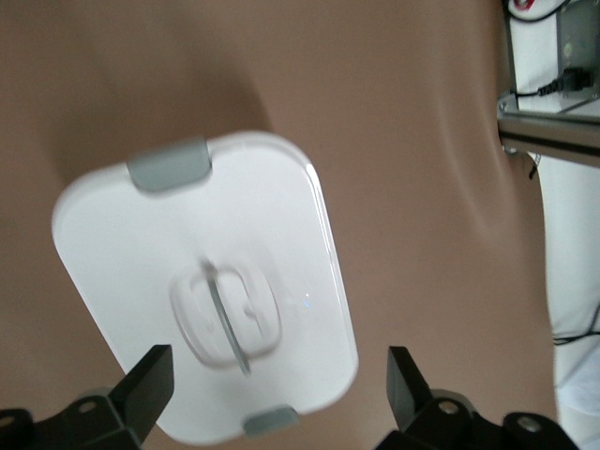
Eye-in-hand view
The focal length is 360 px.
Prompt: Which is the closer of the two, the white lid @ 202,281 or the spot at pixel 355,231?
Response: the white lid @ 202,281

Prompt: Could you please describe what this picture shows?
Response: A robot gripper's two black fingers are above a rounded rectangular white lid with grey clips and a handle, resting on a brown surface, with some cables and a metal frame at the right.

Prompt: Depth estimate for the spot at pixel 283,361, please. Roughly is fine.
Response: about 39 cm

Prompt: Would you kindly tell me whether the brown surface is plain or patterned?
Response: Plain, with soft creases

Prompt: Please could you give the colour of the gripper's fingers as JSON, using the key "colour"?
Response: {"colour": "black"}

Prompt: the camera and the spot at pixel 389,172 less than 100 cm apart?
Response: yes

